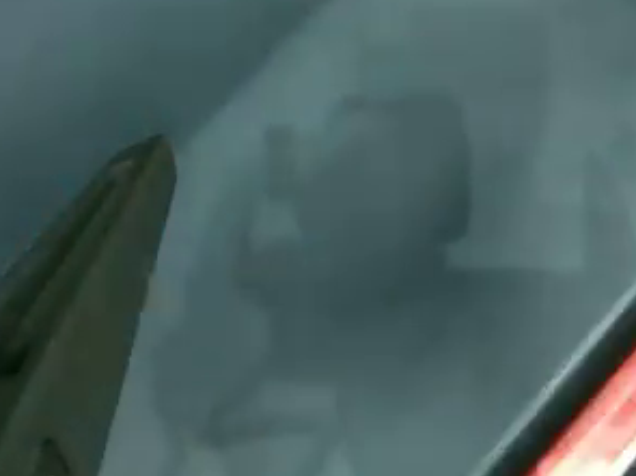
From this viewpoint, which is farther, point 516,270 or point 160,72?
point 160,72

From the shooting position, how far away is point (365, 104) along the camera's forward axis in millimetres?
222

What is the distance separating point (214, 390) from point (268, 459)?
26 mm

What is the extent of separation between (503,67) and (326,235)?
0.07m

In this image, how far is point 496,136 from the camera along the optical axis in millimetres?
207

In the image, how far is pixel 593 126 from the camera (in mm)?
200

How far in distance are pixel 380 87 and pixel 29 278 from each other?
0.15 metres

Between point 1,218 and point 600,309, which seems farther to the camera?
point 1,218

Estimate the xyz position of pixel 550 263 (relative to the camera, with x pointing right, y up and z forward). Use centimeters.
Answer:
(6.5, -0.8, 19.4)

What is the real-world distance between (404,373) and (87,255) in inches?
4.75

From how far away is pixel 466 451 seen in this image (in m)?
0.19

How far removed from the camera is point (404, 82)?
0.721 feet

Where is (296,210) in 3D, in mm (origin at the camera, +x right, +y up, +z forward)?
(-6, 8, 220)

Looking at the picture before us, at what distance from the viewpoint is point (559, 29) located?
0.21m

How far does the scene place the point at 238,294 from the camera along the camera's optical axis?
0.22 meters

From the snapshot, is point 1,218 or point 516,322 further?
point 1,218

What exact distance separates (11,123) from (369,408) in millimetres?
160

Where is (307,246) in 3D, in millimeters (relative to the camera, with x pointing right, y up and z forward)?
(-3, -3, 217)

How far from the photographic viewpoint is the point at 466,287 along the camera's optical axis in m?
0.20

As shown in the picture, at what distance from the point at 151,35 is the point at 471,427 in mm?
168

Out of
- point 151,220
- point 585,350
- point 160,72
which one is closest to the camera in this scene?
point 151,220

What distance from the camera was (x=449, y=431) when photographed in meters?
0.19

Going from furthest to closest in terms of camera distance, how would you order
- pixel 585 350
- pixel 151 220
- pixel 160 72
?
pixel 160 72 > pixel 585 350 > pixel 151 220
